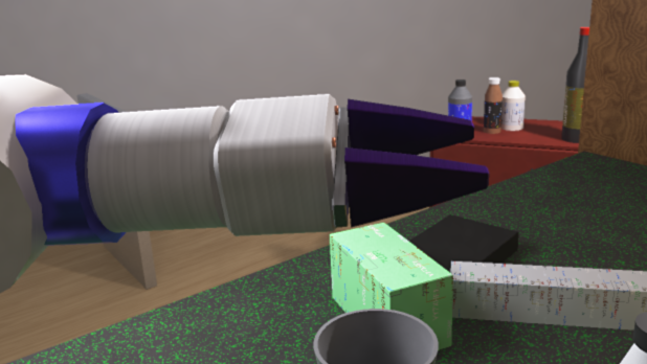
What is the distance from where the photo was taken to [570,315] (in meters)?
0.61

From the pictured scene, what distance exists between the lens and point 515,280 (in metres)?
0.62

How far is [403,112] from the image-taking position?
0.32 meters

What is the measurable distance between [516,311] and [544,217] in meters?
0.28

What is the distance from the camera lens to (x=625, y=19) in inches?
39.91

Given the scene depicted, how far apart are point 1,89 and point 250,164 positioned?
0.15 m

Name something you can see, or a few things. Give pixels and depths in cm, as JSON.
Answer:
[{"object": "box", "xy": [554, 294], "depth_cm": 61.1}, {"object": "cup", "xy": [376, 357], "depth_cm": 51.0}]

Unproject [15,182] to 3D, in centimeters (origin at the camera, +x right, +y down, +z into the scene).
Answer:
(-13.7, 0.0, 27.9)

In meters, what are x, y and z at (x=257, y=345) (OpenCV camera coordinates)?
(-0.065, 0.160, 0.614)

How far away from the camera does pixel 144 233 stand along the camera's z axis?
90.12 inches

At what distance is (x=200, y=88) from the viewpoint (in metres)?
2.90

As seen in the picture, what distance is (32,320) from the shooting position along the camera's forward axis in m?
2.19

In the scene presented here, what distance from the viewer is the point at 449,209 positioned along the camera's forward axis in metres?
0.91
